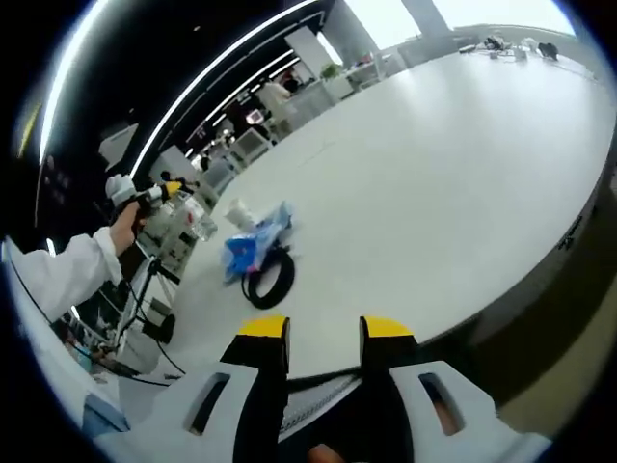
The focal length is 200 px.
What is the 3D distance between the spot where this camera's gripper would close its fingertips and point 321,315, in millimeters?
112

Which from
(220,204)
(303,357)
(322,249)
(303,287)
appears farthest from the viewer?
(220,204)

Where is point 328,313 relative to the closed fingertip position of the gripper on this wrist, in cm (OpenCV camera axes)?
(-0.1, 4.7, 9.7)

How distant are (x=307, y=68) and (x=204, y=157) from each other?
12.661ft

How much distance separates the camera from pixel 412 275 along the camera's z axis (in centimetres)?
19.5

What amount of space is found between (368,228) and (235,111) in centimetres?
352.8

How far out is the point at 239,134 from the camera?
2.668 meters

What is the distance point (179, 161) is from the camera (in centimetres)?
449.0

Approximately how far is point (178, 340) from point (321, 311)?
17.52 inches

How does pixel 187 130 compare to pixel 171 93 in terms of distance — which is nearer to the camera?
pixel 171 93

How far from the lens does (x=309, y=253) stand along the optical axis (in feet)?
1.041

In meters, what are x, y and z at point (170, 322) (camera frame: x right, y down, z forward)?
(-0.456, 0.296, 0.445)

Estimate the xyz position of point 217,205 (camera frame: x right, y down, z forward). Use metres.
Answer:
(-0.564, -0.109, 1.026)

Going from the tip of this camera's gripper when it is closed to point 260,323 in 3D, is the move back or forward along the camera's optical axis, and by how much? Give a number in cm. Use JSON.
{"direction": "back", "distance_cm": 3.3}

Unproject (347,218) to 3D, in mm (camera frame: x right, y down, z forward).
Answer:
(44, -11, 319)

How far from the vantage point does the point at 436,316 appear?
0.151 meters

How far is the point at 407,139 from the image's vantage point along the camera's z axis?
0.370 metres

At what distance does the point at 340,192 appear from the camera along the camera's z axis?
0.380 metres

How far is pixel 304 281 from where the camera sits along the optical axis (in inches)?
11.15

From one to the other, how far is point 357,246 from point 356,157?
0.251 meters

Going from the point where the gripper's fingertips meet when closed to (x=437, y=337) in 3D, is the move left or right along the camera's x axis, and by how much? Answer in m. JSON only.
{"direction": "right", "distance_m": 0.092}

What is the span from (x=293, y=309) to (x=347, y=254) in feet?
0.343

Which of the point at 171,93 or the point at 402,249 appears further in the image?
the point at 171,93

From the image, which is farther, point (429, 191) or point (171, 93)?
point (171, 93)

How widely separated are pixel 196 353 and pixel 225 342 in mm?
116

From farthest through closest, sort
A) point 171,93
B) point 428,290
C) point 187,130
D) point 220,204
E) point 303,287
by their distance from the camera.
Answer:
point 187,130 > point 171,93 > point 220,204 > point 303,287 > point 428,290

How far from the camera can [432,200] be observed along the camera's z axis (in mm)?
240
